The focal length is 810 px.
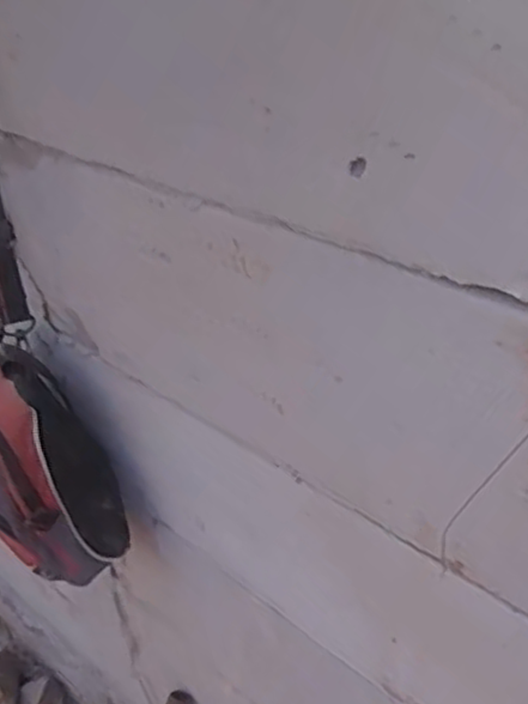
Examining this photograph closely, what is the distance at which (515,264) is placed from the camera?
38.2cm

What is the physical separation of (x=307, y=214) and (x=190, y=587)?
1.743 feet

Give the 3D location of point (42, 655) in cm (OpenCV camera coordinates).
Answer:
(-41.9, 57.7, 151.3)

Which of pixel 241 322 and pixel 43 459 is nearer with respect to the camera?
pixel 241 322

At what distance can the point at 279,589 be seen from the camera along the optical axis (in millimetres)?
727

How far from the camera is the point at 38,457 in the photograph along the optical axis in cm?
71.7

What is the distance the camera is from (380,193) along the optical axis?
42.3cm

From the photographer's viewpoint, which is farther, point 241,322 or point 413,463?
point 241,322

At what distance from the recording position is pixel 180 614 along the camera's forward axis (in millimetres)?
946

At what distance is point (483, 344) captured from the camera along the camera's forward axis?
417mm

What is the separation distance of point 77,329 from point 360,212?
1.297 ft

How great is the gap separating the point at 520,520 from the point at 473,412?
0.07m

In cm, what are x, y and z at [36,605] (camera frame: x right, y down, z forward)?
(-45.0, 50.4, 158.8)

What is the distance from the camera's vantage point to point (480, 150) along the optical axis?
1.212ft

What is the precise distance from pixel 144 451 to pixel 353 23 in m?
0.53

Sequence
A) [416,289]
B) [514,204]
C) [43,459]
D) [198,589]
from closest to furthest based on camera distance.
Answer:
[514,204], [416,289], [43,459], [198,589]

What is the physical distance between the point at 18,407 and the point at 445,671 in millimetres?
425

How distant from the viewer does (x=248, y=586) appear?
0.77 metres

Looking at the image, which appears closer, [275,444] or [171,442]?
[275,444]

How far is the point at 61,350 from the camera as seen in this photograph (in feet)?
2.67

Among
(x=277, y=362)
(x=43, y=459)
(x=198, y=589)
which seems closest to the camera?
(x=277, y=362)

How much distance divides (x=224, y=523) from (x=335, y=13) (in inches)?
19.02

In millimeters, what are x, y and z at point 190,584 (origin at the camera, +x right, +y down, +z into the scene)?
(-79, 255, 869)
